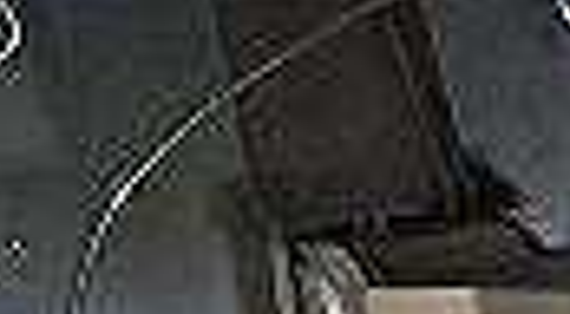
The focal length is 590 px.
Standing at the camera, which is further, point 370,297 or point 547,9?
point 547,9

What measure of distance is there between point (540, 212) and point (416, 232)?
17.8cm

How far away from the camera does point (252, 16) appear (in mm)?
519

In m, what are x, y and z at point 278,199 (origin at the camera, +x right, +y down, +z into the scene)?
(-0.005, 0.034, 0.457)

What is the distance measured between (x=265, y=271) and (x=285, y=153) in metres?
0.11

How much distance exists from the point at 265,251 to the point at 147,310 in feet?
0.30

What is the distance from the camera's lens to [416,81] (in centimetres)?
53.9

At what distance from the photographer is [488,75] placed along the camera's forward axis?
0.54 metres

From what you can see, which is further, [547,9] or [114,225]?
[547,9]

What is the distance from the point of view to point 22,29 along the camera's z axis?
0.41m

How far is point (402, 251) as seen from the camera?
1.195 feet

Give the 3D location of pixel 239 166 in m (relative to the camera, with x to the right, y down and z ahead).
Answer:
(-0.034, 0.008, 0.428)

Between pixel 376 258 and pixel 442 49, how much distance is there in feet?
0.80

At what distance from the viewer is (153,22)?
44.2 centimetres

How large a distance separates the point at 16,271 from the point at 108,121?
0.387 ft

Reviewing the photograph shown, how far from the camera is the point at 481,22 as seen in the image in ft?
1.81

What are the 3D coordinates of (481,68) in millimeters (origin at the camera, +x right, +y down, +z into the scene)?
(173, -77, 535)

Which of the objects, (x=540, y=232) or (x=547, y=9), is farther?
(x=547, y=9)

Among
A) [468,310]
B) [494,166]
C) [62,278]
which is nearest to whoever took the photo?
[468,310]

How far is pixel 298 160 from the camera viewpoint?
0.48 meters

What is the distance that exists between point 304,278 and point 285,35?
0.24 m

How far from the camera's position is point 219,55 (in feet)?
1.48

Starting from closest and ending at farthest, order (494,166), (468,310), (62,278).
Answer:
(468,310)
(62,278)
(494,166)
